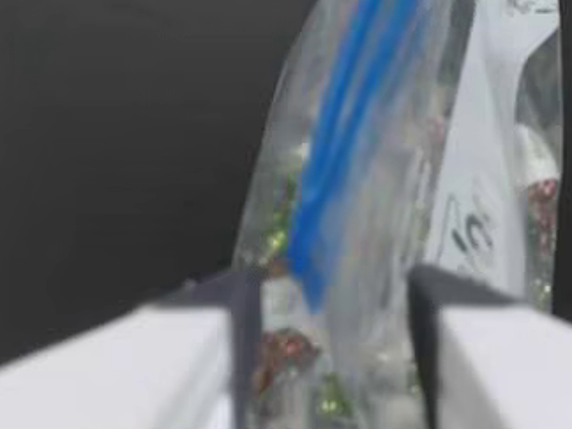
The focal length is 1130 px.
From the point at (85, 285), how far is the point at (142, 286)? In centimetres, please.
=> 1.7
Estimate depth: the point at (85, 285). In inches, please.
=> 13.3
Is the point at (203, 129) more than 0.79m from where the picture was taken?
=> No.
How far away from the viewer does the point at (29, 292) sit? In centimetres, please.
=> 33.7
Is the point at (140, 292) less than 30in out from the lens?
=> Yes.
